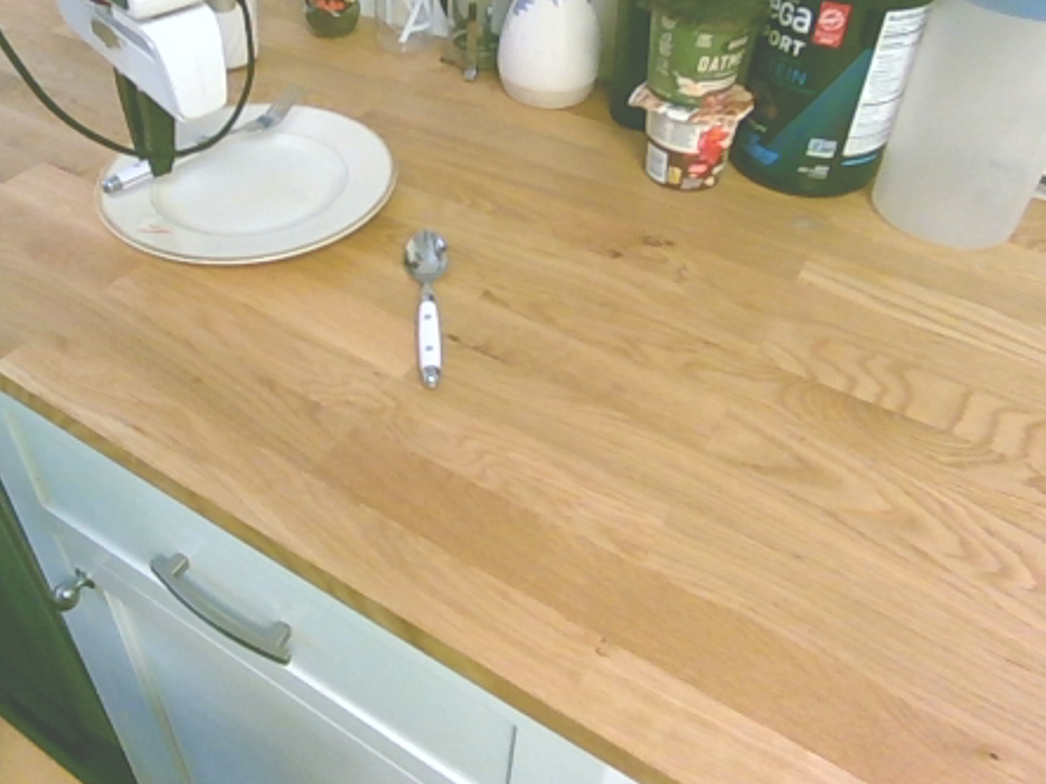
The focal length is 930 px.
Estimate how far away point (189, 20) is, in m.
0.61
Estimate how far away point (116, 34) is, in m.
0.67
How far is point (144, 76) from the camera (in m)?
0.66
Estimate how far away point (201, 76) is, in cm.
62.9
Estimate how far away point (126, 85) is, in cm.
71.8
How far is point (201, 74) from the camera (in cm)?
62.8
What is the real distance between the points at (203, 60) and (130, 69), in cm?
8.2
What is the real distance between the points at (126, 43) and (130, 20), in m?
0.05
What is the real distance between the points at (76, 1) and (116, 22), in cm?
6.2
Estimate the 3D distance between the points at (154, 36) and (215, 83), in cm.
5.4
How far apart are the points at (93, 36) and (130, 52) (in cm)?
6.5
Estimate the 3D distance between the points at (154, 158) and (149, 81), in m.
0.10
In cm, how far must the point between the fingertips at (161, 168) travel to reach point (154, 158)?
2.5
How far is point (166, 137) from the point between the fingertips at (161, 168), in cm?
4.0
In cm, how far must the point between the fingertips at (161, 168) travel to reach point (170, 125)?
5.0
